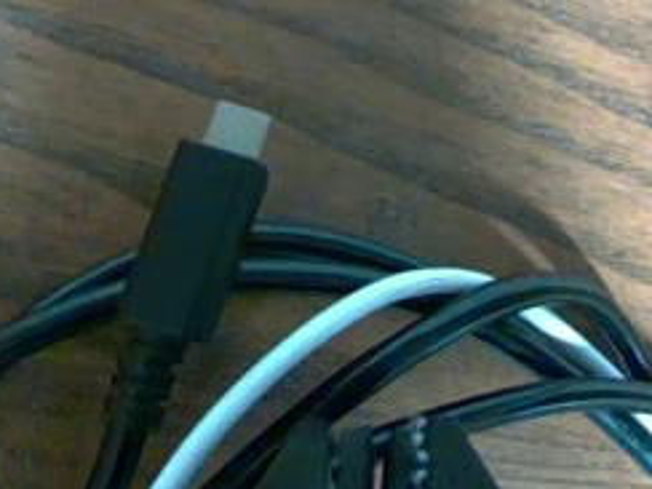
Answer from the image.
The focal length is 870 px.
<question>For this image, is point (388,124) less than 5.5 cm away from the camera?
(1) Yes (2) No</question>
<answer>2</answer>
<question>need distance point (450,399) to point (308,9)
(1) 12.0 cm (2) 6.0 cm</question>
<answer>2</answer>
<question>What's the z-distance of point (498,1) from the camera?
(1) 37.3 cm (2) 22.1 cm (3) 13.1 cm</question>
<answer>3</answer>
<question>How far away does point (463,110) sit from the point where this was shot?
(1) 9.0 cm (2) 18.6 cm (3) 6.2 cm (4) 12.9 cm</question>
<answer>4</answer>
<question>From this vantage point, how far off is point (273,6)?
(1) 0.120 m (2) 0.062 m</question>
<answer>1</answer>
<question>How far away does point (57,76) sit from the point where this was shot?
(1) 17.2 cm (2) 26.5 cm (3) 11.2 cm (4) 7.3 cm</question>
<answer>3</answer>
